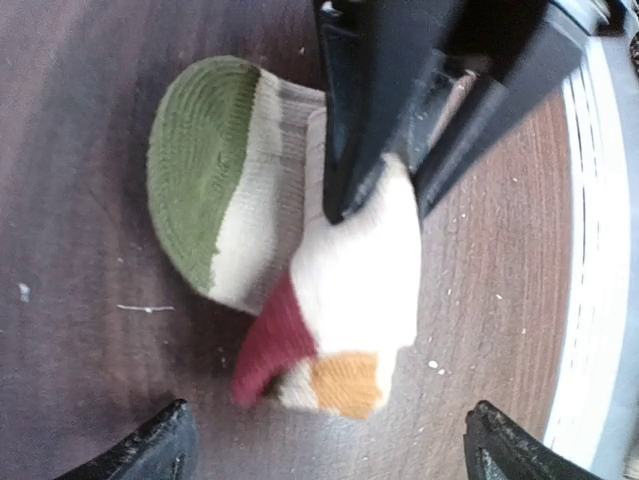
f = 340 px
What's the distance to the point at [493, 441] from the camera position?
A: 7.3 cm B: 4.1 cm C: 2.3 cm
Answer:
A
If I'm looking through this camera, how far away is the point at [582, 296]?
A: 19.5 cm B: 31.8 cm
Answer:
A
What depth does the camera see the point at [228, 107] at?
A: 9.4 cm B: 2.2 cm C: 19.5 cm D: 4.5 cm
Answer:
A
